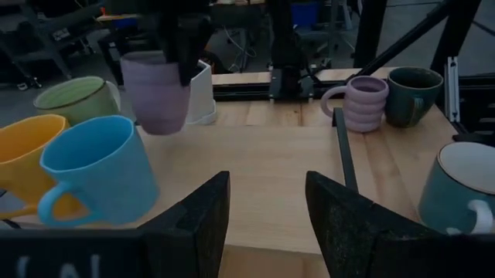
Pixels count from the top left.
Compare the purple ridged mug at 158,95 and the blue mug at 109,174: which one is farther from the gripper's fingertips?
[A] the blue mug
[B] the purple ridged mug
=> [B]
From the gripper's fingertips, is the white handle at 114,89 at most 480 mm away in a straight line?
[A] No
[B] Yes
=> [B]
